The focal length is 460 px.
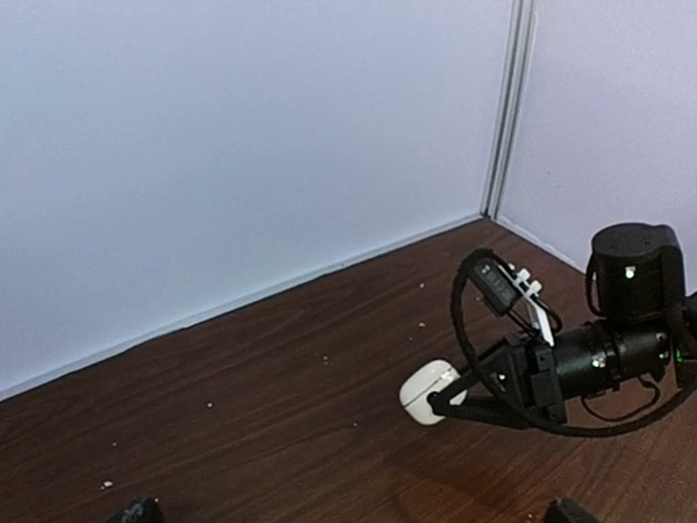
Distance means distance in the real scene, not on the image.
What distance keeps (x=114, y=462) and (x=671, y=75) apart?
2.860 feet

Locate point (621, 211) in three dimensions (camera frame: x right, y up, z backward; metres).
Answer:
(0.456, 0.091, -0.671)

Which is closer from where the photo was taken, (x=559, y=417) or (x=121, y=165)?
(x=559, y=417)

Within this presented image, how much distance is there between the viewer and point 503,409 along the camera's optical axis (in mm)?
333

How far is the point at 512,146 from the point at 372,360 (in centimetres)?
53.6

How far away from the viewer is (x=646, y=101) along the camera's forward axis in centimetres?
58.1

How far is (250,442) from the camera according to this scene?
0.42m

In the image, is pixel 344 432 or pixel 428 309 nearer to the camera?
pixel 344 432

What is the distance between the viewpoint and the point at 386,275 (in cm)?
67.1

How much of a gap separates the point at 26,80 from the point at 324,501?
1.601ft

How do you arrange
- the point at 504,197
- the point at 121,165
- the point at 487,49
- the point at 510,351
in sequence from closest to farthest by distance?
the point at 510,351 < the point at 121,165 < the point at 487,49 < the point at 504,197

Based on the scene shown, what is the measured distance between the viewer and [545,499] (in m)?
0.36

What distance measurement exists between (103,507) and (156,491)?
5.5cm

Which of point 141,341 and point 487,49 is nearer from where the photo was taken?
point 141,341

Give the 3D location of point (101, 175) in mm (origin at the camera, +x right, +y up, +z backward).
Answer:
(-265, 96, -439)

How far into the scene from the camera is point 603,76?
62.7 centimetres

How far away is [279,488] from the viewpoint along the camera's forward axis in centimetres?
37.4

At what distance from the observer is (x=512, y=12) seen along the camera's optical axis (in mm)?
697

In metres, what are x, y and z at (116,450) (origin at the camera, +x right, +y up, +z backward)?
(-0.234, -0.186, -0.390)

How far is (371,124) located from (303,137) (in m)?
0.11

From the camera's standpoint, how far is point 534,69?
732 mm

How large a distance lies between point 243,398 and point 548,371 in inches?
12.23

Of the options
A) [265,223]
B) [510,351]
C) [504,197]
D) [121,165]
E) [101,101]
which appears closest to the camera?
[510,351]
